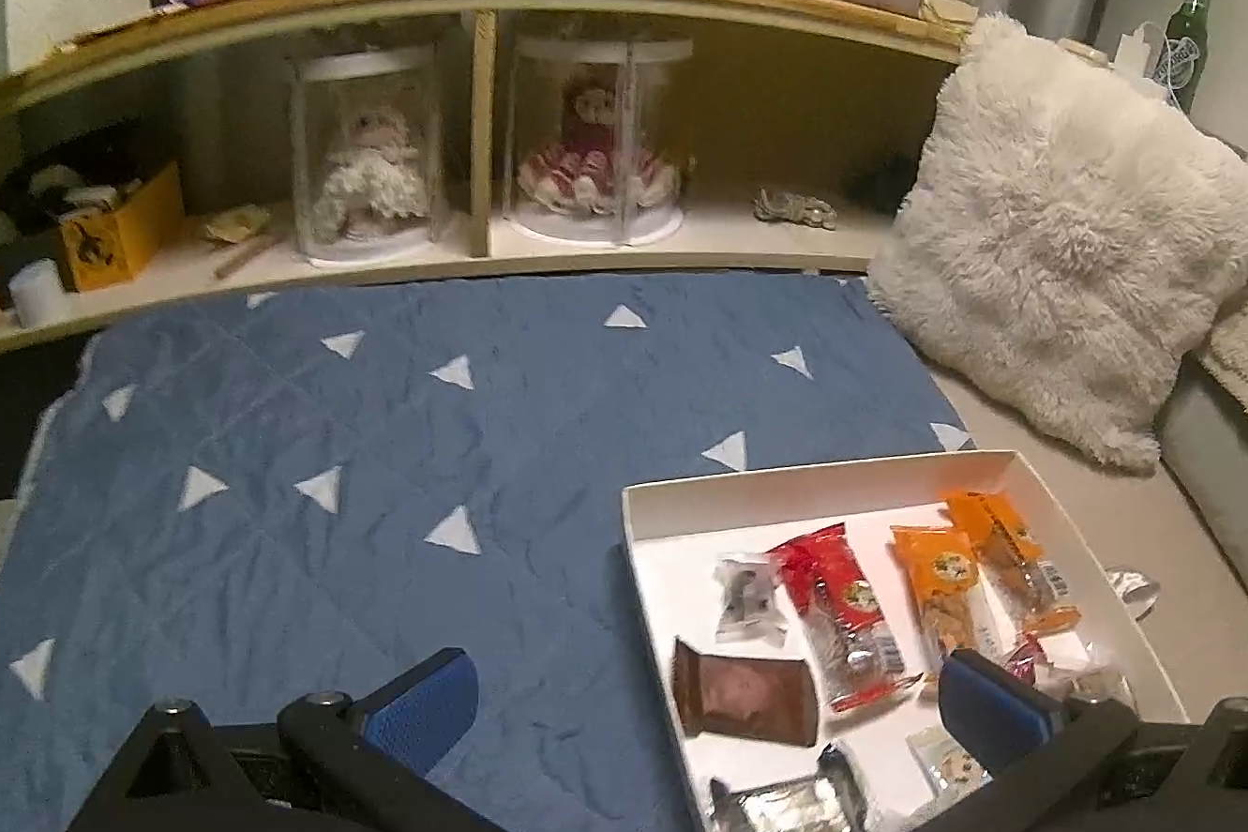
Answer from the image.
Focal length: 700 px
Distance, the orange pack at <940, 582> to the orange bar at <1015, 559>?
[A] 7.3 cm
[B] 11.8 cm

A

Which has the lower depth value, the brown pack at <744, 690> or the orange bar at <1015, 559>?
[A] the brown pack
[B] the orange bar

A

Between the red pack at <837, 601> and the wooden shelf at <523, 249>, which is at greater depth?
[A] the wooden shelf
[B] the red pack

A

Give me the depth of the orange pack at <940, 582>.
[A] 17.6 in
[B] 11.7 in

A

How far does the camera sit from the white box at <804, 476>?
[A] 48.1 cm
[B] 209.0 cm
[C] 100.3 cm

A

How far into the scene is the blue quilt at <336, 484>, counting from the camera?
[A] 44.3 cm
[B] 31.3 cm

A

